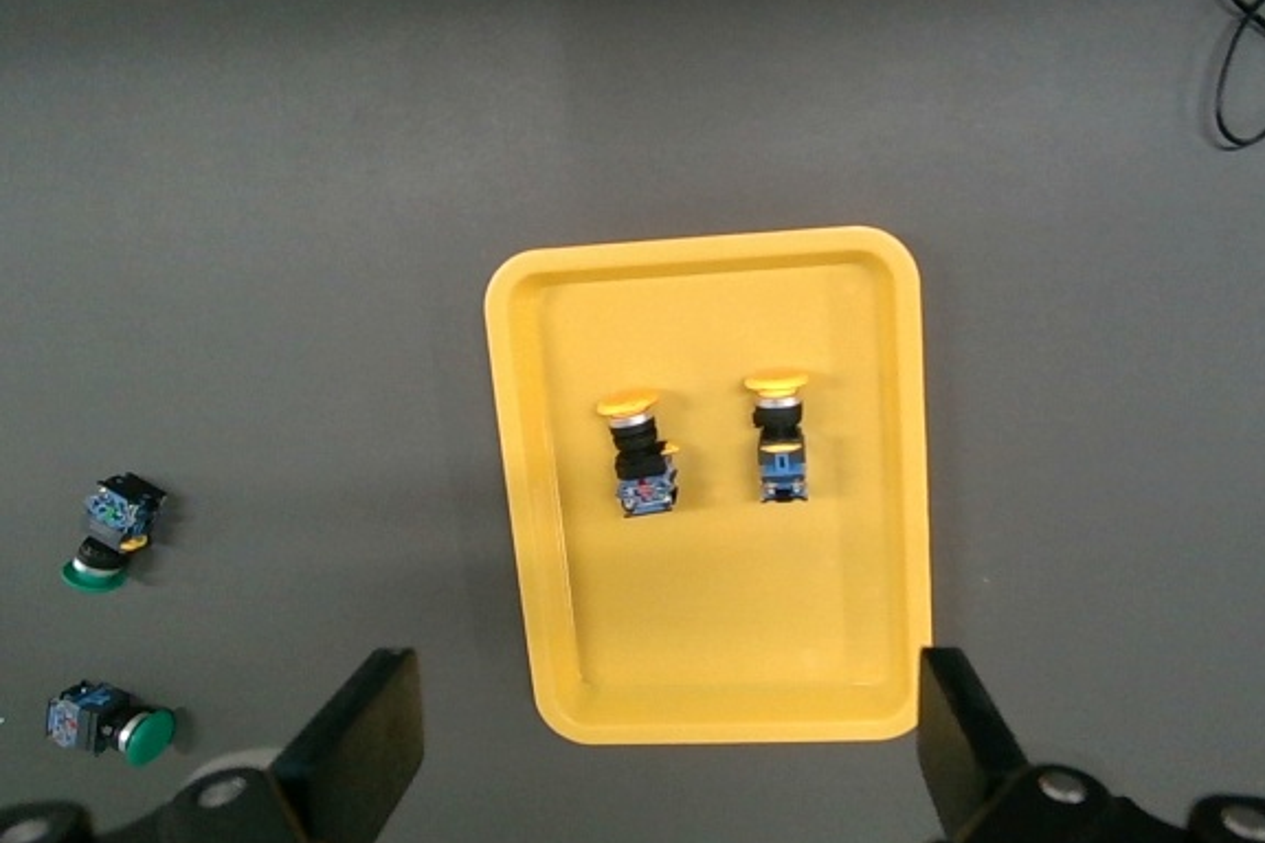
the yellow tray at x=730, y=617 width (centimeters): 26.3
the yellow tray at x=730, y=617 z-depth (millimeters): 579
